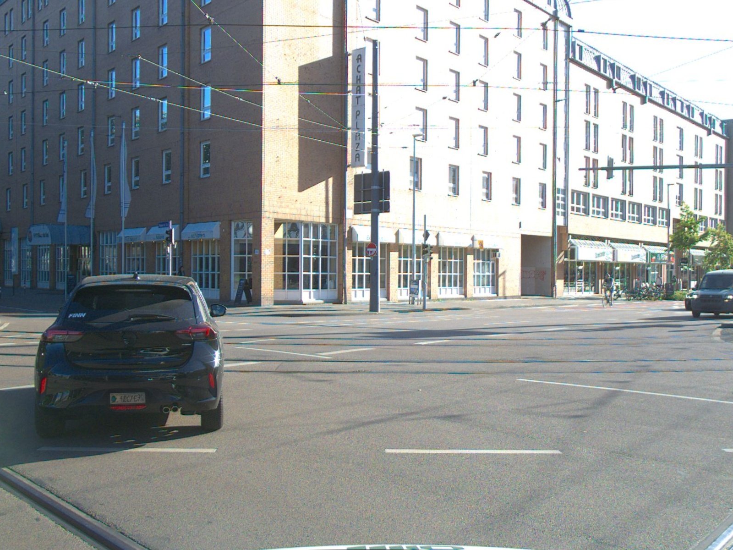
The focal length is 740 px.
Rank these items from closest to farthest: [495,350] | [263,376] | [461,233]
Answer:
[263,376] → [495,350] → [461,233]

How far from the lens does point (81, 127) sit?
161 feet

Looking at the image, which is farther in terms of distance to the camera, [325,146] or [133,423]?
[325,146]

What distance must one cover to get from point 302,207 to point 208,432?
2914 centimetres

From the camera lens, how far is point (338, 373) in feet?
37.3

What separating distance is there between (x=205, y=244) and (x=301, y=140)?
732 cm

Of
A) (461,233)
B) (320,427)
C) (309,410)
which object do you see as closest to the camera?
(320,427)

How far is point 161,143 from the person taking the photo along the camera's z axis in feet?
133

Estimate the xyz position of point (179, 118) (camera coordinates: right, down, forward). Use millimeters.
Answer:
(-9915, -7914, 39106)

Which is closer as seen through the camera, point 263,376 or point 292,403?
point 292,403

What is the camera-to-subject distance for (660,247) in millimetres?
71737

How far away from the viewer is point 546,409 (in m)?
8.28

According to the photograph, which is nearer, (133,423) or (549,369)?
(133,423)

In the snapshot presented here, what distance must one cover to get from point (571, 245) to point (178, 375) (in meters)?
56.0

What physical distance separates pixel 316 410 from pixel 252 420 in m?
0.91

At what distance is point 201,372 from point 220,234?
3047 centimetres

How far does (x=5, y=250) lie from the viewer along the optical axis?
6178 centimetres

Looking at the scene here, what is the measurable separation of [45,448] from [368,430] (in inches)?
115

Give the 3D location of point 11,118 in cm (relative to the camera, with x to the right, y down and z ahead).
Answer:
(-2908, -1225, 6053)

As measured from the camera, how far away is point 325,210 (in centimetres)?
3675

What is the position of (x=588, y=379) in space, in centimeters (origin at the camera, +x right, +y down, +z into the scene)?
(317, 141, 1053)

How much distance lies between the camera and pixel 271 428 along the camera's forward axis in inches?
293

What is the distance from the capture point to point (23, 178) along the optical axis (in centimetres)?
5806
